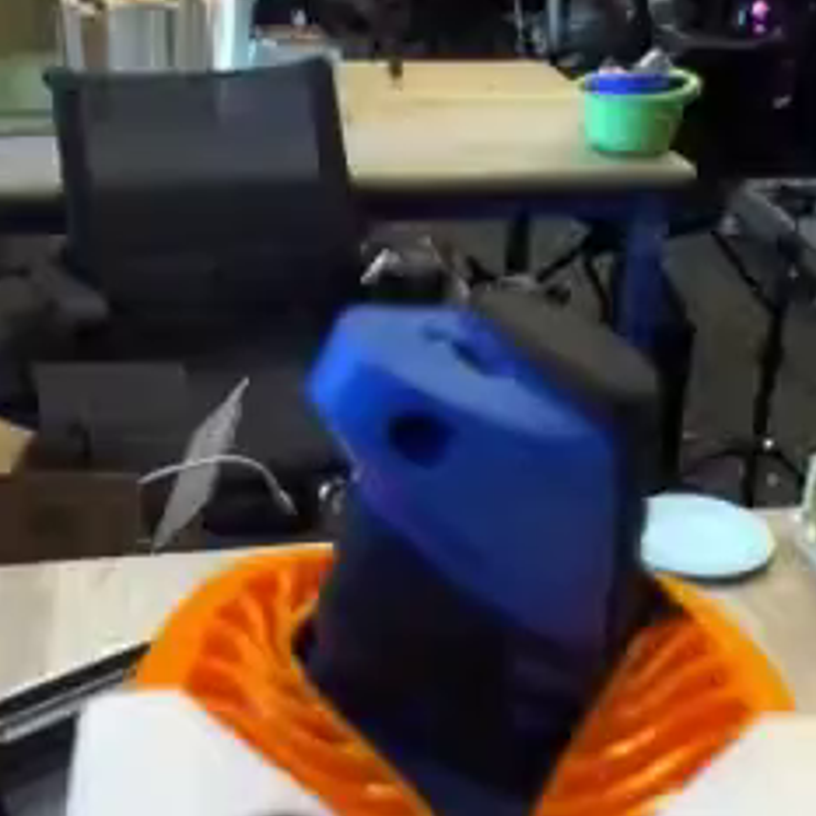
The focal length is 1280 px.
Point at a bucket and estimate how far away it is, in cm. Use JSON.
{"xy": [635, 113], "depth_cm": 197.7}
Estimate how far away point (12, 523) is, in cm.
106.9
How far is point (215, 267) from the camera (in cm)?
166.1
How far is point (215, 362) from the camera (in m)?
1.586
